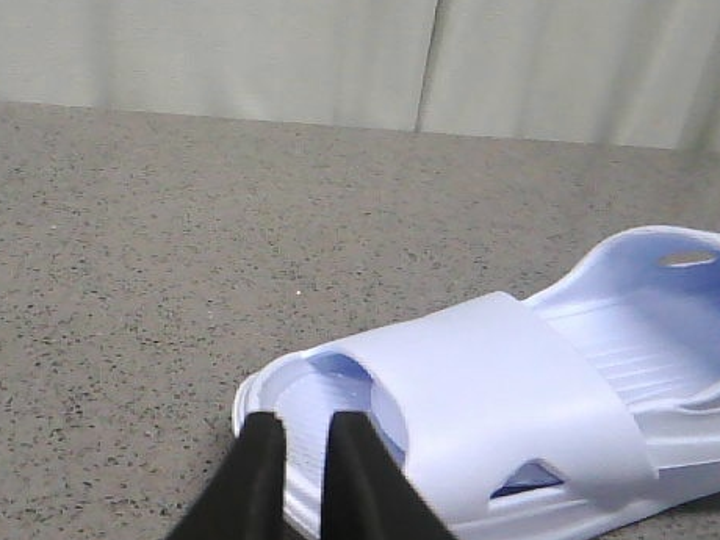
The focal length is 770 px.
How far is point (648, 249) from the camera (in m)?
0.327
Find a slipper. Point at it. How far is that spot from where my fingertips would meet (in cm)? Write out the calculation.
Where the fingertips would meet: pixel (306, 467), depth ≈ 11.6 cm
Slipper: pixel (561, 415), depth ≈ 25.0 cm
Ahead = object depth - fingertip depth = 25.0 - 11.6 = 13.4 cm
Right of the fingertips ≈ 8.1 cm
Down from the fingertips ≈ 2.1 cm
Straight-line distance = sqrt(ahead^2 + right^2 + down^2) = sqrt(13.4^2 + 8.1^2 + 2.1^2) = 15.8 cm
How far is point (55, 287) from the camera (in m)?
0.369
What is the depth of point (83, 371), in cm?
32.0
